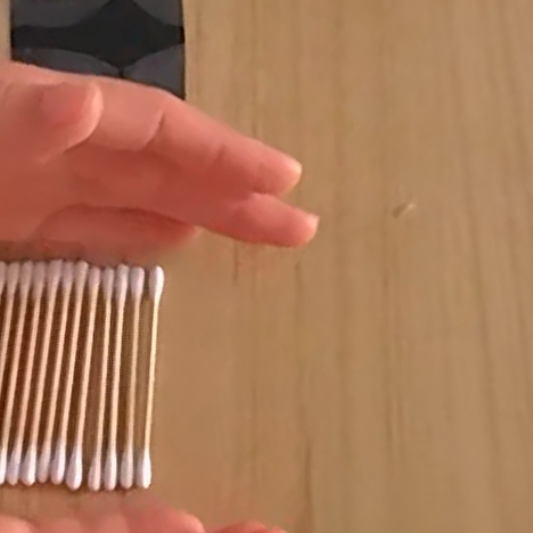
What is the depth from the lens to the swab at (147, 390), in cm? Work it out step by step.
Edge pixels: (154, 267), (141, 488)
Actual size across the line of sight: about 7.0 cm
Size in pixels = sqrt((154 - 141)^2 + (488 - 267)^2) = 221 px
Focal length: about 870 px
Depth = focal length * actual size / size in pixels = 870 * 7.0 / 221 = 27.6 cm
